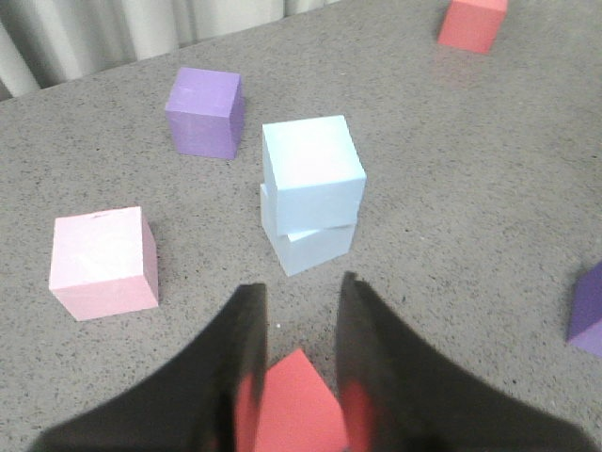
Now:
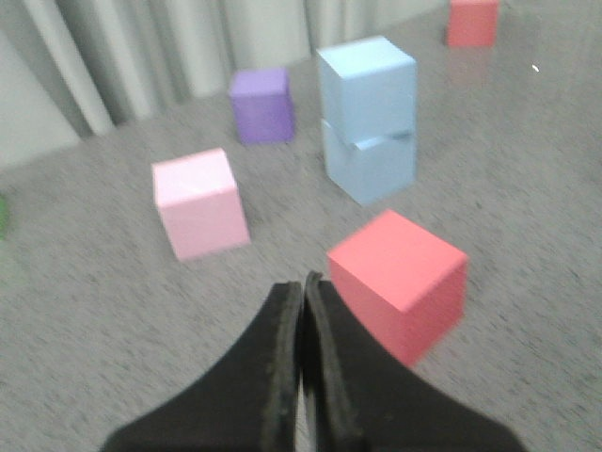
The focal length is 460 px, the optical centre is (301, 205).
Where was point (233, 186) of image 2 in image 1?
[139, 272]
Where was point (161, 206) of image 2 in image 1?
[53, 288]
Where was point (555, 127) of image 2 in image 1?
[513, 203]
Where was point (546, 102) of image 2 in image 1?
[515, 161]
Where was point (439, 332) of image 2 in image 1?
out of view
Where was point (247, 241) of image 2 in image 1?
[156, 307]
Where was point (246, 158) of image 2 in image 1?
[179, 176]
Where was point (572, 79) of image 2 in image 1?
[553, 131]
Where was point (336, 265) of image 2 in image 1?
hidden
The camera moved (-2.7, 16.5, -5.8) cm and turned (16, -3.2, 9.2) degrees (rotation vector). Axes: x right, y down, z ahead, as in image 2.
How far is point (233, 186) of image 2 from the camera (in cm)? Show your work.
Match in image 1: (139, 272)
Lens distortion: small
Without the rotation = (139, 272) rotated by (-16, 3.2, -9.2) degrees = (178, 435)
Parallax in y = 435 − 186 = 249 px
Pixels from centre = 435 − 205 = 230 px
Depth = (focal length × move down − pixels from centre × move ahead) ÷ parallax = (460 × 16.5 − 230 × (-5.8)) ÷ 249 = (7590 − (-1334)) ÷ 249 = 8924 ÷ 249 = 35.8 cm
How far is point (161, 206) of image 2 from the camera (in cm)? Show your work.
Match in image 1: (53, 288)
Lens distortion: small
Without the rotation = (53, 288) rotated by (-16, 3.2, -9.2) degrees = (89, 468)
Parallax in y = 468 − 206 = 262 px
Pixels from centre = 468 − 205 = 263 px
Depth = (focal length × move down − pixels from centre × move ahead) ÷ parallax = (460 × 16.5 − 263 × (-5.8)) ÷ 262 = (7590 − (-1525.4)) ÷ 262 = 9115.4 ÷ 262 = 34.8 cm
